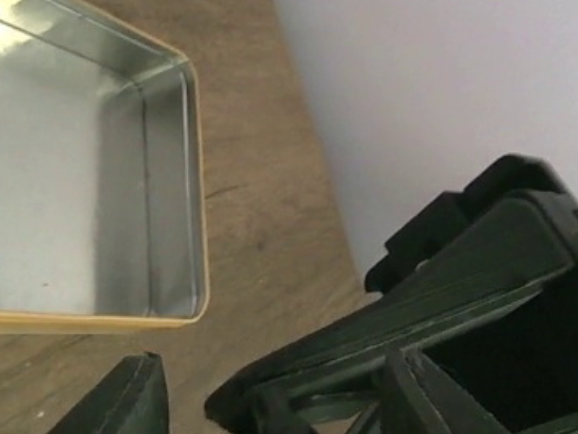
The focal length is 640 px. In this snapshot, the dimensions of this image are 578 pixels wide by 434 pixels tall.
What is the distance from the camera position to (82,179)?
407 mm

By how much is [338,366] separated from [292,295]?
1.576ft

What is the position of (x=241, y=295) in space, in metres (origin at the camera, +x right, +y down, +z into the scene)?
(-0.039, 0.063, 0.527)

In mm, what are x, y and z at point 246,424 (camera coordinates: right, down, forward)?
(-7, 34, 109)

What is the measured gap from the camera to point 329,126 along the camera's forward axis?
74.5 cm

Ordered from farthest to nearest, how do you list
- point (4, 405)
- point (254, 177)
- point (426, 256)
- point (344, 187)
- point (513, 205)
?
point (344, 187)
point (254, 177)
point (4, 405)
point (426, 256)
point (513, 205)

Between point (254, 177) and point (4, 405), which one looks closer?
point (4, 405)

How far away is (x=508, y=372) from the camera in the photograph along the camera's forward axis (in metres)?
0.15

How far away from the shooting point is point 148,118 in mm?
458

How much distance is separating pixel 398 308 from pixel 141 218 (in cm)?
34.6

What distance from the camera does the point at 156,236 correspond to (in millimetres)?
441

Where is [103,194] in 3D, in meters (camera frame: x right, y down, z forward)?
(-0.122, -0.015, 0.419)

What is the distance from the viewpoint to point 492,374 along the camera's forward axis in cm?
15.5

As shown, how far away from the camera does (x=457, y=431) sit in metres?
0.07

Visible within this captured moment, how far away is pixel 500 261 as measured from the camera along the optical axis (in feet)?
0.43

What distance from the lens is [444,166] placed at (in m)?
0.70

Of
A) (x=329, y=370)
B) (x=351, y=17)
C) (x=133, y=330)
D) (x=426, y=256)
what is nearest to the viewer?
(x=329, y=370)

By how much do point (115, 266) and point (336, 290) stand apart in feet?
0.97

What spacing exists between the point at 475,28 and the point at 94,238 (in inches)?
17.74

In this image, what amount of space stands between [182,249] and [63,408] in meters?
0.12

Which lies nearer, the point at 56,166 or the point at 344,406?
the point at 344,406

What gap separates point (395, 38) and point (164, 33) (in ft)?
0.94
